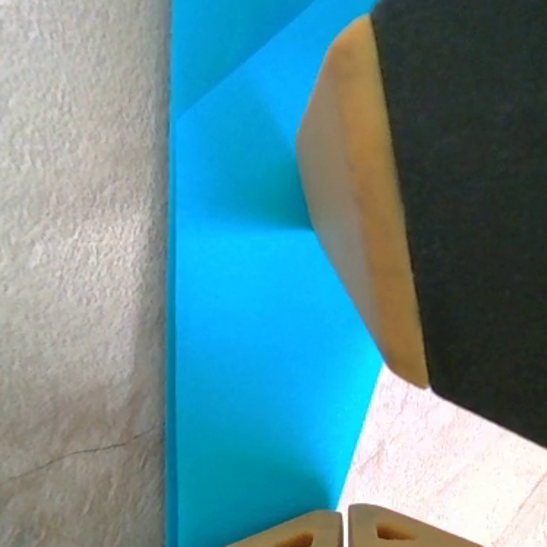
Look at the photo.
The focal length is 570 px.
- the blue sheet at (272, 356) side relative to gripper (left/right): Left
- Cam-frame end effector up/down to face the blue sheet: Up
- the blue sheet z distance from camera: 9 cm
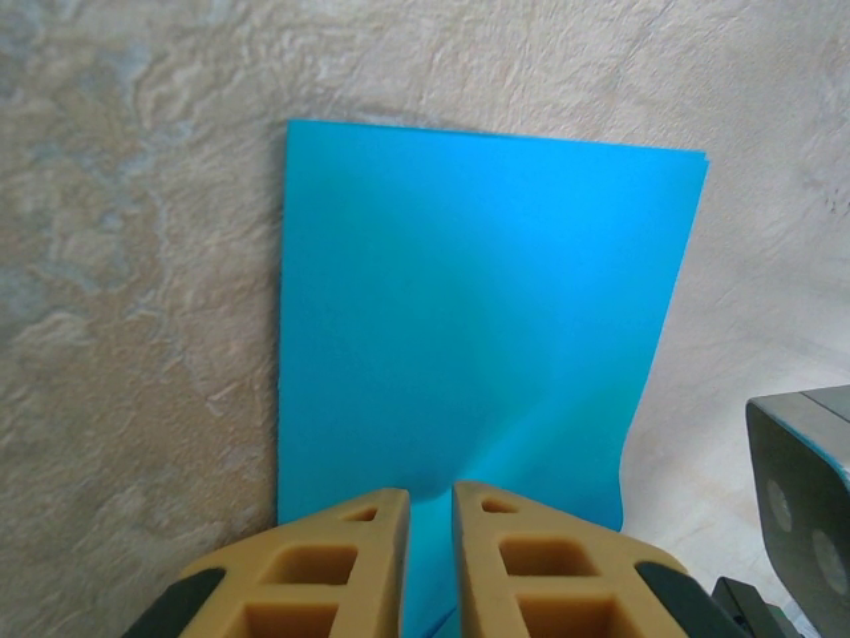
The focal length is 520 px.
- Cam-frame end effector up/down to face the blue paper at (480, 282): Up
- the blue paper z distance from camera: 8 cm
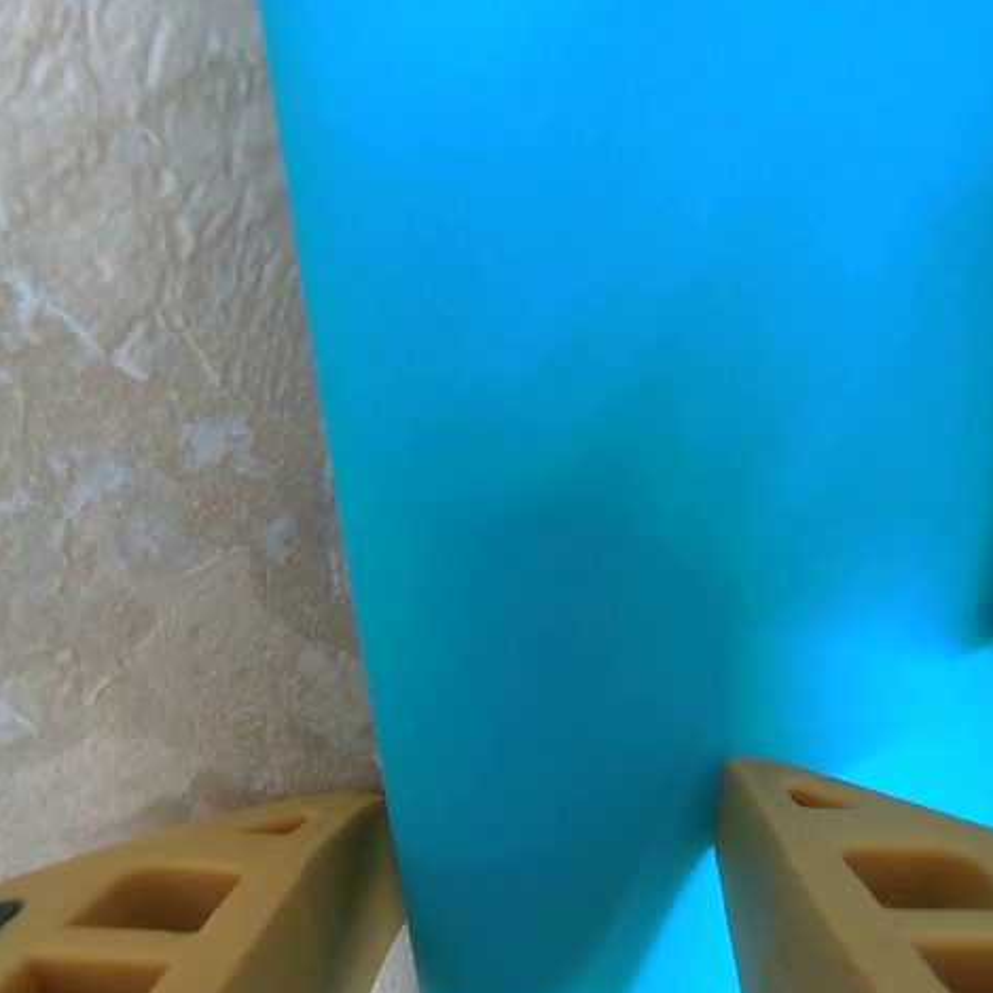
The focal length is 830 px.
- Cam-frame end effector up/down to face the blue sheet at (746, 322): Up
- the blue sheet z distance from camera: 7 cm
